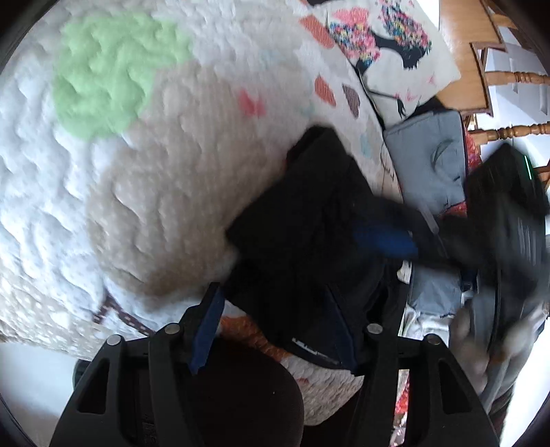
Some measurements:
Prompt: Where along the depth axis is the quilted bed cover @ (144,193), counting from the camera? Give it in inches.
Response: Close to 3.3in.

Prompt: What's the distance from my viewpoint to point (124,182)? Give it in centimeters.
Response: Maybe 7.6cm.

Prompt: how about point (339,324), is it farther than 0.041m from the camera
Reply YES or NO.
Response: YES

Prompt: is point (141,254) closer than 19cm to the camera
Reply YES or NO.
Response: YES

